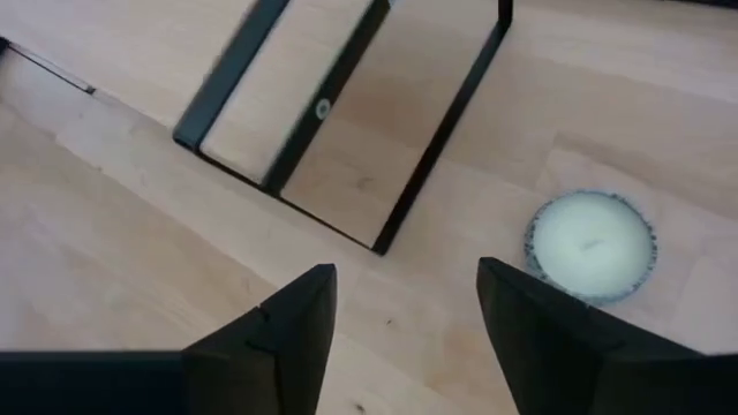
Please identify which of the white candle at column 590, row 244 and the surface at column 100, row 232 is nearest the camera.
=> white candle at column 590, row 244
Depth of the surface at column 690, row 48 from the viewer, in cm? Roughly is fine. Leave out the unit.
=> 24
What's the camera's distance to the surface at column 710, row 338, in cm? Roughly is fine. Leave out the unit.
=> 19
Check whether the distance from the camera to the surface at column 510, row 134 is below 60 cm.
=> yes
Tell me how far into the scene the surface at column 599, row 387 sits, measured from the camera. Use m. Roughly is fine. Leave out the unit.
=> 0.06
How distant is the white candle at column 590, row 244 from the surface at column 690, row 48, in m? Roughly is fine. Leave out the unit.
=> 0.16
